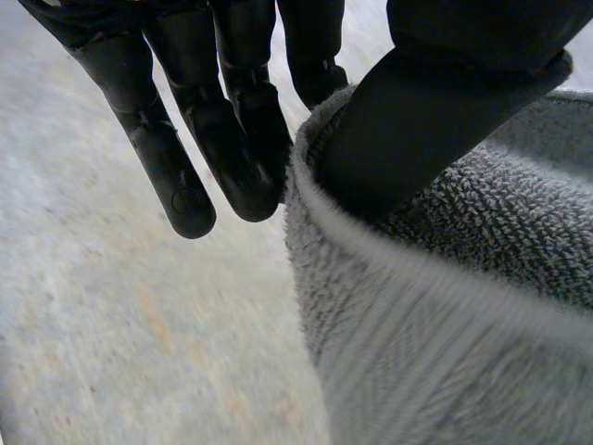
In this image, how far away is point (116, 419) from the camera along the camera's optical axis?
48.1 cm

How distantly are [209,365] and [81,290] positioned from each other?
8.50 inches

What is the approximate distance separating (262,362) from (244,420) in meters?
0.077

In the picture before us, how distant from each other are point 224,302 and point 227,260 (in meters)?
0.063

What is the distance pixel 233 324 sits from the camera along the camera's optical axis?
533 mm

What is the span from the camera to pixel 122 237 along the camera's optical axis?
1.793 feet

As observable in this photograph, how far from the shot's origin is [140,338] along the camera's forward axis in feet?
1.702

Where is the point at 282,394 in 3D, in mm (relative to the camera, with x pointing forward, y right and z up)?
(506, -21, -236)

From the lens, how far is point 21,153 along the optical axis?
0.575 m

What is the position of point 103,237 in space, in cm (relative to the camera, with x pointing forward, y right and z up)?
(54.5, -29.2, -1.8)

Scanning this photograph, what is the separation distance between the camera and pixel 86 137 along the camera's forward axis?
0.589 meters

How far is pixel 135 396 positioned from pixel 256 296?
211mm

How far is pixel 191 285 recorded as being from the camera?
542mm

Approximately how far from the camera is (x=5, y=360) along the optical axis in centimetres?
49.1

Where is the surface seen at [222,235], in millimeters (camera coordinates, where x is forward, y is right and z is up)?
(565, -116, -15)

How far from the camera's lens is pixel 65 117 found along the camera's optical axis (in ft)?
1.963

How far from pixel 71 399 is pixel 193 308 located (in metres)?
0.192

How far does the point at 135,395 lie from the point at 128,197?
0.289m
